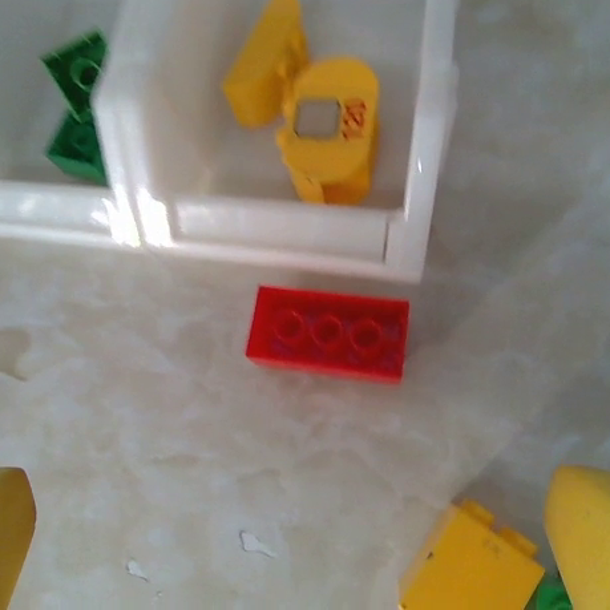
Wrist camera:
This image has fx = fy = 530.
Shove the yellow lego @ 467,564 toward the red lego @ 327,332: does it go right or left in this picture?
left
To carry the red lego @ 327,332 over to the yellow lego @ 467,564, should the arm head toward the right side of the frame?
yes
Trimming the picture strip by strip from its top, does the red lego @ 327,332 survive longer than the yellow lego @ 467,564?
no
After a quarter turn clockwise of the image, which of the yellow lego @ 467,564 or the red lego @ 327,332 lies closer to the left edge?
the yellow lego
